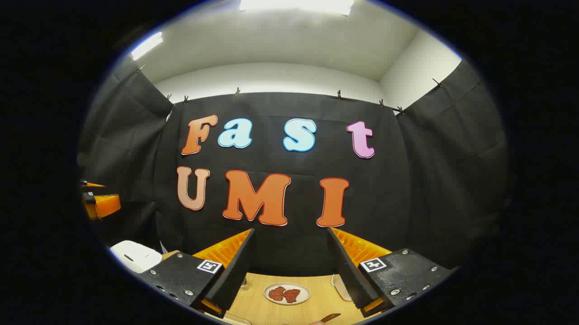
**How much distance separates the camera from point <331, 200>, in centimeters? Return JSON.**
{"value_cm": 71.1}

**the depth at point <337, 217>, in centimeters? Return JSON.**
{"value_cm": 68.5}

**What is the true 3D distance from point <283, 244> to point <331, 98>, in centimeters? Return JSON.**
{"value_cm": 110.3}

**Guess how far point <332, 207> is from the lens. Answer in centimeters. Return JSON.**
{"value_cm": 70.1}

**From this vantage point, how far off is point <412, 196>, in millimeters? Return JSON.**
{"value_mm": 654}

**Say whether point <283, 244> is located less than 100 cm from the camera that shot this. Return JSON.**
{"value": true}

